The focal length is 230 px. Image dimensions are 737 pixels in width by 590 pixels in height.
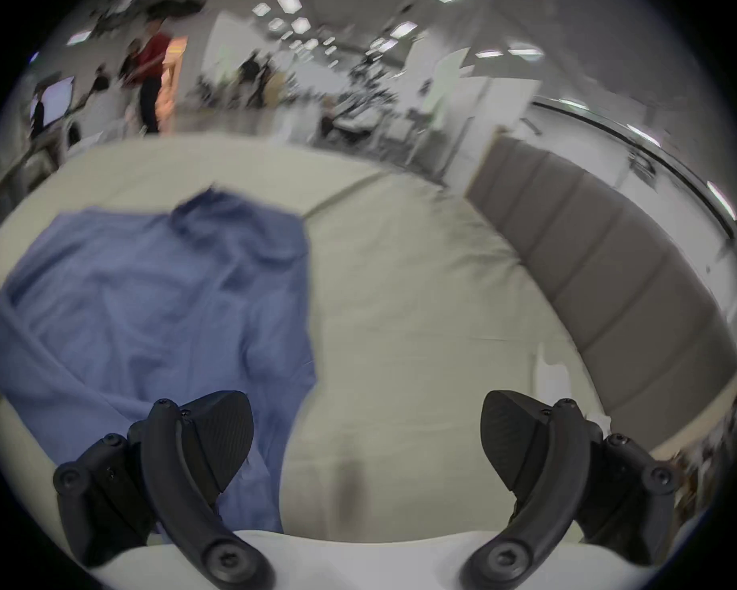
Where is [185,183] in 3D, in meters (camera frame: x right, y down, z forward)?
(-0.375, -0.227, 0.328)

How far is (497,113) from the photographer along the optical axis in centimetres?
176.7

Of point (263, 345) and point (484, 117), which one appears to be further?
point (484, 117)

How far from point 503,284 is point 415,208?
0.996 ft

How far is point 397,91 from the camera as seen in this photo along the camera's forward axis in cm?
396.9

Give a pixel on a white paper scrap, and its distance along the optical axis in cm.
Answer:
(552,371), 27.8 cm

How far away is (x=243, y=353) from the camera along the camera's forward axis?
0.17 metres

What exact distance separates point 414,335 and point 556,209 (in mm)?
579

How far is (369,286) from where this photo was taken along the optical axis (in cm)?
30.3

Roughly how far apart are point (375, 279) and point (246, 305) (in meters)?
0.17

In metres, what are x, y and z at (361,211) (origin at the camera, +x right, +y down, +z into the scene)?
(-0.014, -0.173, 0.452)

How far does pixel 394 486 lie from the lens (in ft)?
0.48

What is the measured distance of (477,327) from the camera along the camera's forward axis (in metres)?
0.32

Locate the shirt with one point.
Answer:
[150, 307]

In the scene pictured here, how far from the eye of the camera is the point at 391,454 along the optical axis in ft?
0.55

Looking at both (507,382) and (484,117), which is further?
(484,117)

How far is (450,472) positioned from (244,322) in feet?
0.79

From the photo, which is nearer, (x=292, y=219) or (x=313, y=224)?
(x=292, y=219)

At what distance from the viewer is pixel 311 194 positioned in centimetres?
43.8
